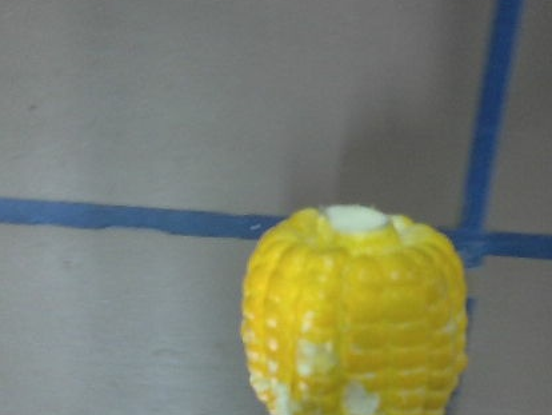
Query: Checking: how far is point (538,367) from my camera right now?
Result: 0.252 meters
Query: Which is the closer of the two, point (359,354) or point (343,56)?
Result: point (359,354)
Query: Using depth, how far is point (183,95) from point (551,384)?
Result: 0.189 meters
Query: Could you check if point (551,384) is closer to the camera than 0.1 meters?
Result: no
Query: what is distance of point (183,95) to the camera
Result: 0.225 meters
